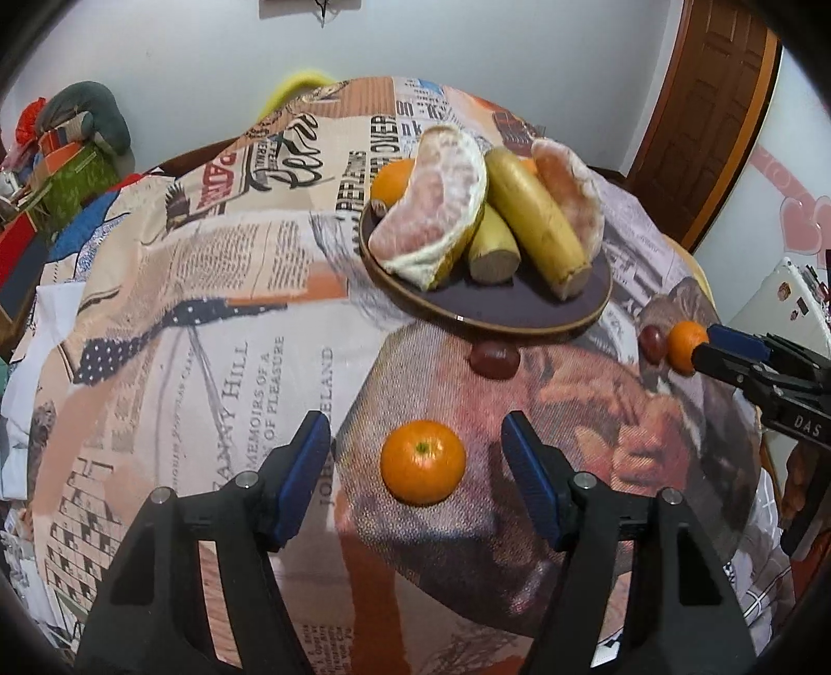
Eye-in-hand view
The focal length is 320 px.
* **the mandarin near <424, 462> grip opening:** 3.3 cm
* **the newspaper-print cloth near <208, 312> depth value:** 16.1 cm
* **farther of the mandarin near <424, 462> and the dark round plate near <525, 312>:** The dark round plate
